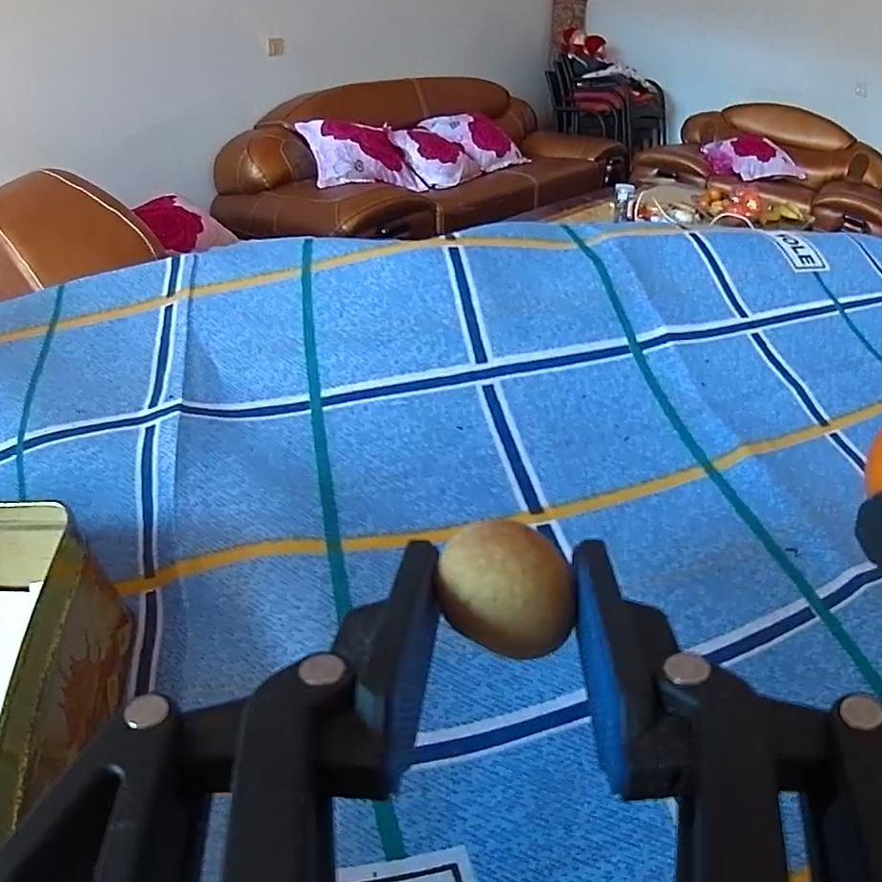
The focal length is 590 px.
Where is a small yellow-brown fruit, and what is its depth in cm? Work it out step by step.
Position in the image: (502, 584)
Opposite edges: (438, 589), (573, 589)
Apparent span = 573 - 438 = 135 px
True span ≈ 2.5 cm
Distance from the camera = focal length * true span / apparent span = 590 * 2.5 / 135 = 10.9 cm
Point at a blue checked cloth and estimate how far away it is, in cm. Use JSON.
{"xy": [246, 423], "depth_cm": 24.6}
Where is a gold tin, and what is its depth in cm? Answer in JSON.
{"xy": [76, 644], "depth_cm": 12.8}
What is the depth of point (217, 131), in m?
2.173
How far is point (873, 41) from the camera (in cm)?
271.3
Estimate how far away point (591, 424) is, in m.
0.265
